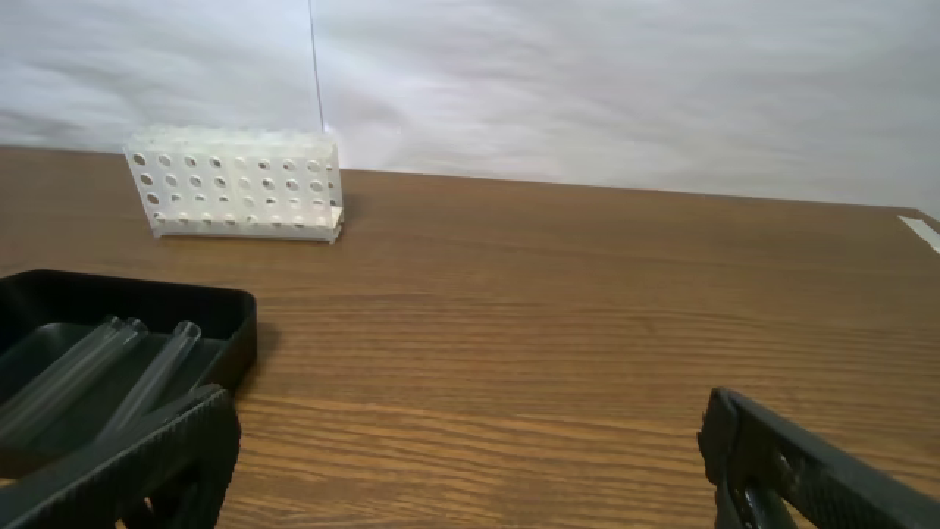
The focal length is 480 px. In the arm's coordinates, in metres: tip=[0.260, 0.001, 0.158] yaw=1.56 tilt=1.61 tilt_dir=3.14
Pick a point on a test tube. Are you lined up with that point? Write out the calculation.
Test tube: at (144, 391)
Going straight down, the gripper lands: below the picture
Offset right in the picture ≈ -0.209 m
Offset up in the picture ≈ 0.132 m
Picture right, in the arm's axes = (cos(yaw), sin(yaw)) = (cos(1.56), sin(1.56)) = (0.011, 1.000)
Picture up, in the arm's axes = (-sin(yaw), cos(yaw)) = (-1.000, 0.011)
Move = offset right × picture right + offset up × picture up = -0.209 × (0.011, 1.000) + 0.132 × (-1.000, 0.011) = (-0.134, -0.208) m
New position = tip + move = (0.260, 0.001) + (-0.134, -0.208) = (0.126, -0.207) m
Length of the move = √((-0.134)² + (-0.208)²) = 0.247 m
Lined up (within 0.02 m)? 0.247 ≥ 0.02, so no
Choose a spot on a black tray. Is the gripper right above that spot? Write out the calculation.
Black tray: at (56, 303)
Going straight down, the gripper lands: below the picture
Offset right in the picture ≈ -0.307 m
Offset up in the picture ≈ 0.189 m
Picture right, in the arm's axes = (cos(yaw), sin(yaw)) = (cos(1.56), sin(1.56)) = (0.011, 1.000)
Picture up, in the arm's axes = (-sin(yaw), cos(yaw)) = (-1.000, 0.011)
Move = offset right × picture right + offset up × picture up = -0.307 × (0.011, 1.000) + 0.189 × (-1.000, 0.011) = (-0.192, -0.305) m
New position = tip + move = (0.260, 0.001) + (-0.192, -0.305) = (0.068, -0.304) m
Length of the move = √((-0.192)² + (-0.305)²) = 0.360 m
Lined up (within 0.02 m)? 0.360 ≥ 0.02, so no
